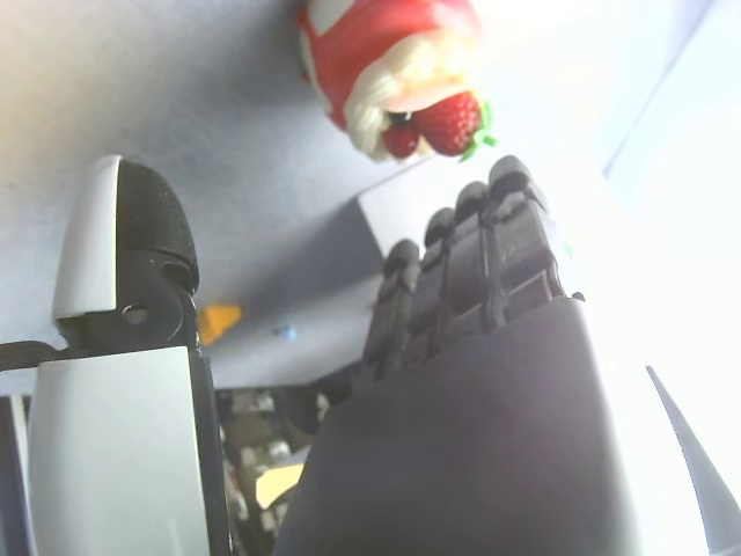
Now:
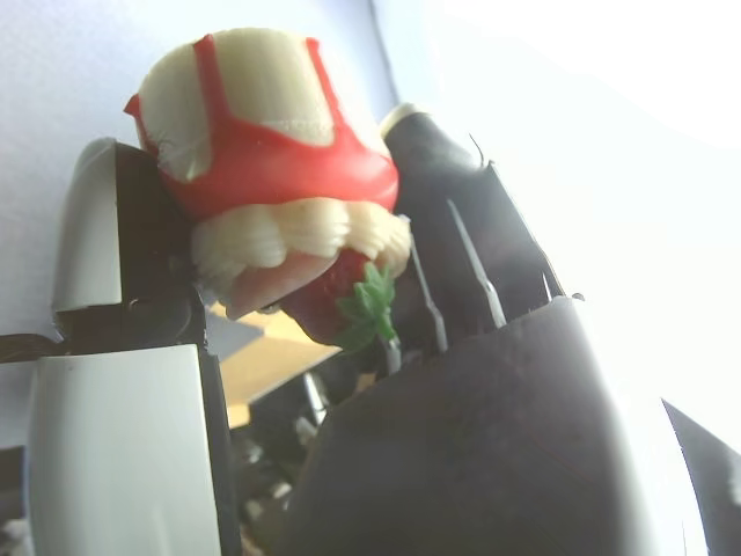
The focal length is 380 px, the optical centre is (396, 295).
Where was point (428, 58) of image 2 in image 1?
[720, 142]
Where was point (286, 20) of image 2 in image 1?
[602, 55]
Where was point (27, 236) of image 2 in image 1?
[225, 222]
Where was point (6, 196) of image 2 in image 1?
[231, 180]
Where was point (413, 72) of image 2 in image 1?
[678, 143]
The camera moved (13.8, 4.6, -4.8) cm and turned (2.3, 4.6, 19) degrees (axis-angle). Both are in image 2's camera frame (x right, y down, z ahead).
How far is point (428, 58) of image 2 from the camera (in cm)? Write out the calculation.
Match in image 1: (720, 142)
Lens distortion: small
Without the rotation = (720, 142) rotated by (-2.3, -4.6, -19) degrees = (607, 82)
Parallax in x = 607 - 428 = 179 px
Pixels from centre = 607 - 396 = 211 px
Depth = (focal length * move right - pixels from centre * move ahead) / parallax = (380 * 13.8 - 211 * (-4.8)) / 179 = (5244 - (-1012.8)) / 179 = 6256.8 / 179 = 35.0 cm
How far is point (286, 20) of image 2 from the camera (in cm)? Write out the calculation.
Match in image 1: (602, 55)
Lens distortion: small
Without the rotation = (602, 55) rotated by (-2.3, -4.6, -19) degrees = (479, 37)
Parallax in x = 479 - 286 = 193 px
Pixels from centre = 479 - 396 = 83 px
Depth = (focal length * move right - pixels from centre * move ahead) / parallax = (380 * 13.8 - 83 * (-4.8)) / 193 = (5244 - (-398.4)) / 193 = 5642.4 / 193 = 29.2 cm
